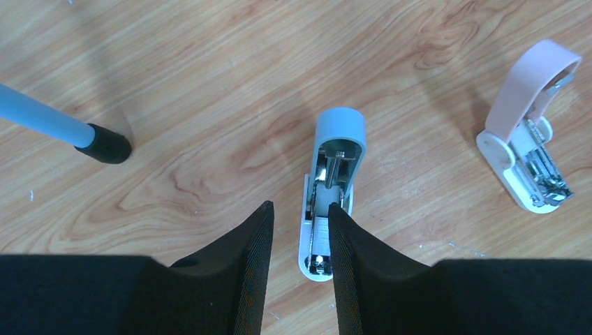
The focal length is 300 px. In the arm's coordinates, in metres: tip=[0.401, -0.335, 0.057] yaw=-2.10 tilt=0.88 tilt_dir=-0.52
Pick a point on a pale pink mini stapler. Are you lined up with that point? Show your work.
Pale pink mini stapler: at (514, 136)
Going straight down, the gripper lands at: (301, 203)
Error right in the picture ≈ 0.119 m
Error up in the picture ≈ 0.040 m
Picture right, in the arm's axes = (cos(yaw), sin(yaw)) = (cos(-2.10), sin(-2.10)) = (-0.505, -0.863)
Picture up, in the arm's axes = (-sin(yaw), cos(yaw)) = (0.863, -0.505)
Move = error right × picture right + error up × picture up = 0.119 × (-0.505, -0.863) + 0.040 × (0.863, -0.505) = (-0.026, -0.123) m
Target = tip + move = (0.401, -0.335) + (-0.026, -0.123) = (0.375, -0.458) m
Distance to move = √((-0.026)² + (-0.123)²) = 0.126 m
Lined up (within 0.02 m)? 0.126 ≥ 0.02, so no
